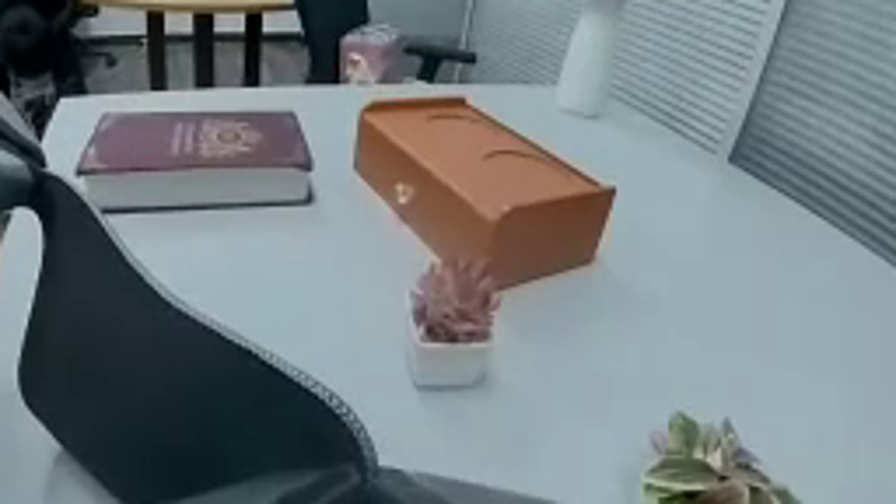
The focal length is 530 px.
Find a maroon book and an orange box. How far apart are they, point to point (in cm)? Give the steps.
Maroon book: at (145, 155), depth ≈ 47.4 cm
Orange box: at (470, 187), depth ≈ 43.8 cm
Difference across the image ≈ 29.9 cm
Depth difference = 47.4 - 43.8 = 3.6 cm
Total distance = √(difference across the image² + depth difference²) = √(29.9² + 3.6²) = 30.1 cm
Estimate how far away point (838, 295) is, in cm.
47.2
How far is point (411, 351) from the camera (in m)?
0.326
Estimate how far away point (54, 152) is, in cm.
55.4
